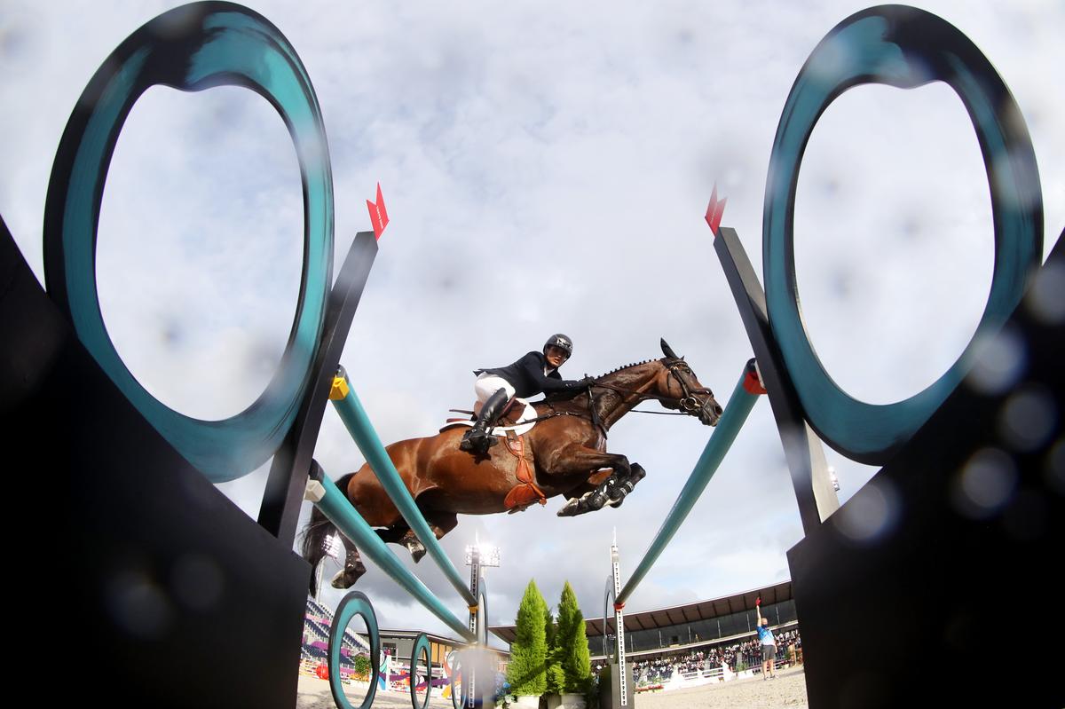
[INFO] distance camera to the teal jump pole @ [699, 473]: 4.15 meters
